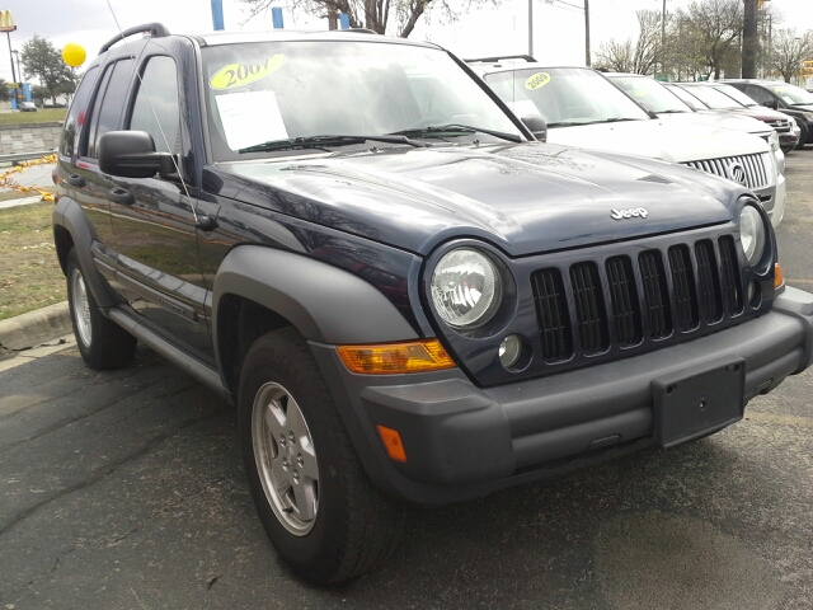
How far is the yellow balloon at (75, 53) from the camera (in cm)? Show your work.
Edge pixels: (73, 42), (73, 68)
True size ≈ 11.7 cm
Size in pixels = 68 - 42 = 26 px
Focal length ≈ 870 px
Distance from the camera = focal length × true size / size in pixels = 870 × 11.7 / 26 = 391.5 cm
